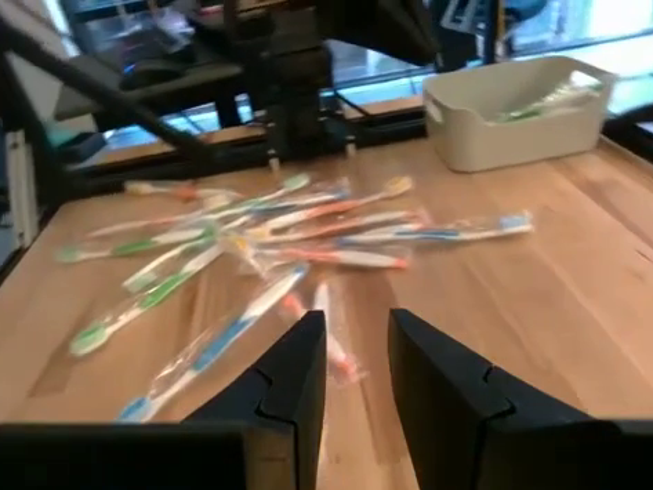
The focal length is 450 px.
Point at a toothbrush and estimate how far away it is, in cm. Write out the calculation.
Position in the image: (93, 337)
Edges: (70, 352), (221, 251)
Span in the image = sqrt((221 - 70)^2 + (352 - 251)^2) = 182 px
True span: about 16.0 cm
Depth = focal length * true span / span in the image = 450 * 16.0 / 182 = 39.6 cm
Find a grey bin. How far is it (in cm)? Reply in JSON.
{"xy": [470, 95], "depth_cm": 59.6}
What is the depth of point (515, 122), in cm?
49.2
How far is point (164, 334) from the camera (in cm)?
37.6
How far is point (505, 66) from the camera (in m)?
0.585
